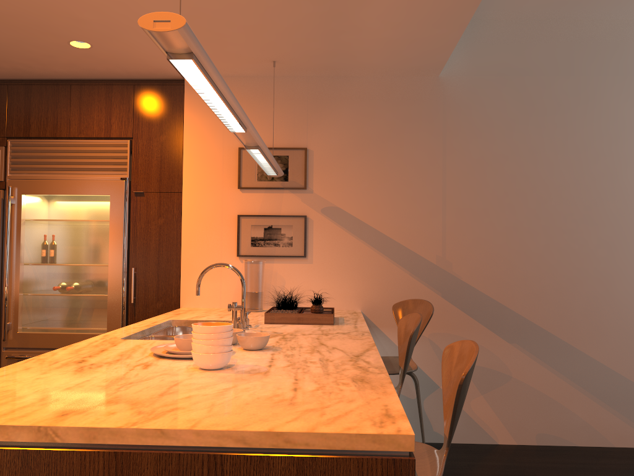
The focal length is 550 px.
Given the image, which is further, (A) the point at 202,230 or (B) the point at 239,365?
(A) the point at 202,230

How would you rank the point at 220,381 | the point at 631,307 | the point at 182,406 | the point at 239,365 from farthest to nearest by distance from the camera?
the point at 631,307 > the point at 239,365 > the point at 220,381 > the point at 182,406

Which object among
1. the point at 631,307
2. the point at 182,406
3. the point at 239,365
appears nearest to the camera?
the point at 182,406

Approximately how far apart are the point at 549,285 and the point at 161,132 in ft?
9.81

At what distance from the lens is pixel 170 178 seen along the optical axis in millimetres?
4013

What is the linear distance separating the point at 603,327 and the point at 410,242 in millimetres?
1469

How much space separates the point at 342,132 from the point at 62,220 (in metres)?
2.15

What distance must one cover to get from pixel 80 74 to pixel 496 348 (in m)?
3.56

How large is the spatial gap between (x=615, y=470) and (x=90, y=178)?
402 cm

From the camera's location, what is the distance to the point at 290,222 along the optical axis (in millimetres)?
3918

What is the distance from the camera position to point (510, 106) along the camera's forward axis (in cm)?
390

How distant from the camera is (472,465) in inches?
135

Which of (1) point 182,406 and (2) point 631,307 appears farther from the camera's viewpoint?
(2) point 631,307

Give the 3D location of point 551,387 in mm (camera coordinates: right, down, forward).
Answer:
(1635, 1043, 3830)

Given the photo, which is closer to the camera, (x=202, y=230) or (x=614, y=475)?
(x=614, y=475)

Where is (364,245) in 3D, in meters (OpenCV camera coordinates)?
(0.34, 0.05, 3.91)

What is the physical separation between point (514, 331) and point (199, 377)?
277cm

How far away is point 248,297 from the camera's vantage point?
3.69 m

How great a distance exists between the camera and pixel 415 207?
390 cm

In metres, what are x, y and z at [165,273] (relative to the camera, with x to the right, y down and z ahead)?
(-1.11, 0.26, 3.99)

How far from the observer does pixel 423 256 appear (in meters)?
3.89

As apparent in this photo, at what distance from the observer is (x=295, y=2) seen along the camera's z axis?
9.23 ft

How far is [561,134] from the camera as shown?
12.7 ft
